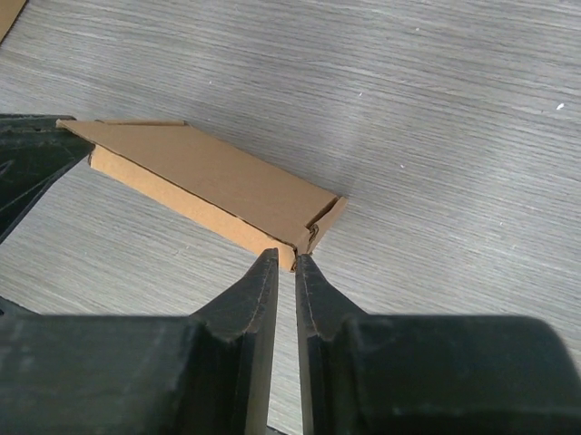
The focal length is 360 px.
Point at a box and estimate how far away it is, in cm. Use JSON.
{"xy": [229, 190], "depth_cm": 18.6}
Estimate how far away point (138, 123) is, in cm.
22.3
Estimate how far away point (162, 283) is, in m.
0.295
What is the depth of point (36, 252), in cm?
32.8
